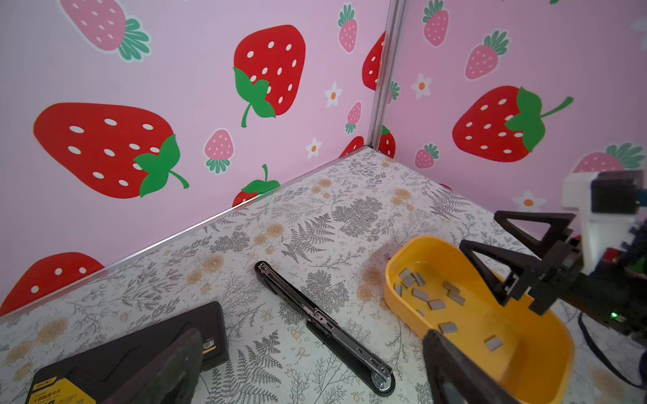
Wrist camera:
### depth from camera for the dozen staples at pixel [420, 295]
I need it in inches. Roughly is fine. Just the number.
16

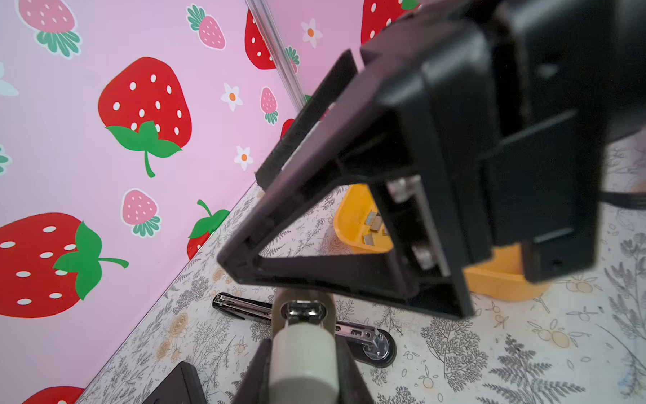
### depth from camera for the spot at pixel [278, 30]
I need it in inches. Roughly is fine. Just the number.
27

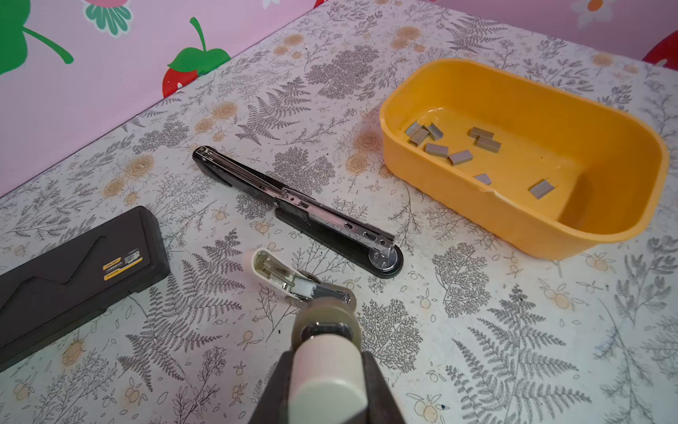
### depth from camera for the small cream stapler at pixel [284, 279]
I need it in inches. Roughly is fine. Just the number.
9

